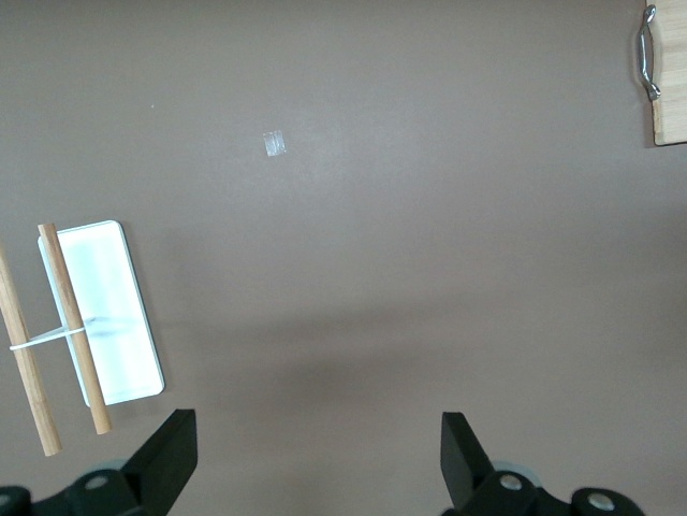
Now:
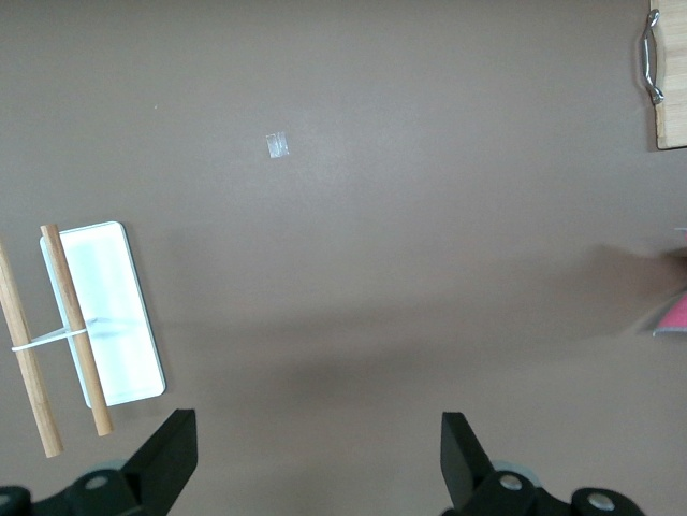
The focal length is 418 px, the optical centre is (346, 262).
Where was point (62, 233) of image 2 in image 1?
[60, 233]
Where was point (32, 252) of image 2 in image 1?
[30, 251]
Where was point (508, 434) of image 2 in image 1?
[507, 431]
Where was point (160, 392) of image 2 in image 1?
[159, 391]
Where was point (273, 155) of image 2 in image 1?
[270, 153]
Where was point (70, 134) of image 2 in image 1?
[67, 134]
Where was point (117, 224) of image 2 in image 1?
[115, 223]
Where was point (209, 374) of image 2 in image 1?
[208, 373]
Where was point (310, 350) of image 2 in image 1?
[309, 348]
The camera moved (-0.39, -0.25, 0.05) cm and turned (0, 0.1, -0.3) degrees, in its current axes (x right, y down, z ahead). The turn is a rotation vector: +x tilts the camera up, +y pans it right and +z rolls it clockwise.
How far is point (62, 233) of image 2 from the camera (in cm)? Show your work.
Same point in image 1: (60, 233)
Lens distortion: small
Corrected for the turn = (60, 233) rotated by (0, -0.1, 0.3) degrees = (59, 231)
Disparity in x = 59 − 62 = -3 px, too small to triangulate
Estimated depth ≈ 53.9 cm
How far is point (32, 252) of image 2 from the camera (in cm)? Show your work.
Same point in image 1: (30, 251)
Lens distortion: small
Corrected for the turn = (30, 251) rotated by (0, -0.1, 0.3) degrees = (29, 249)
Disparity in x = 29 − 32 = -3 px, too small to triangulate
Estimated depth ≈ 54.3 cm
